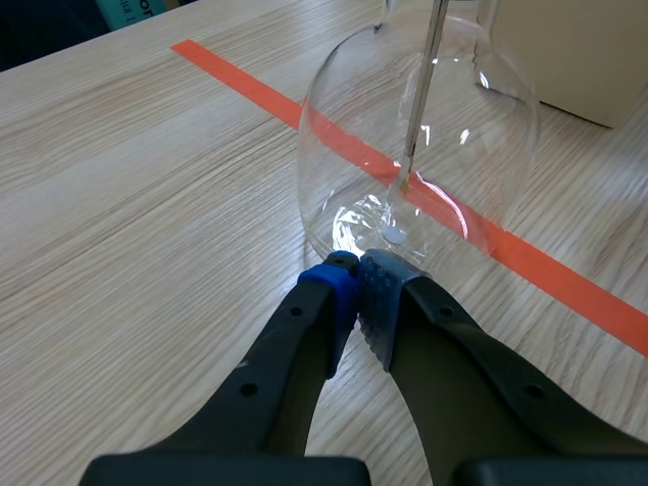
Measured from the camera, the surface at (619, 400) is 15 cm away.
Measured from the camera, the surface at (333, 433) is 14 cm away.
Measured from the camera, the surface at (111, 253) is 20 cm away.
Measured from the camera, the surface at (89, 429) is 15 cm away.
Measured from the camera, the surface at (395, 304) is 12 cm away.
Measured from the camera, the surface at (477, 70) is 28 cm away.
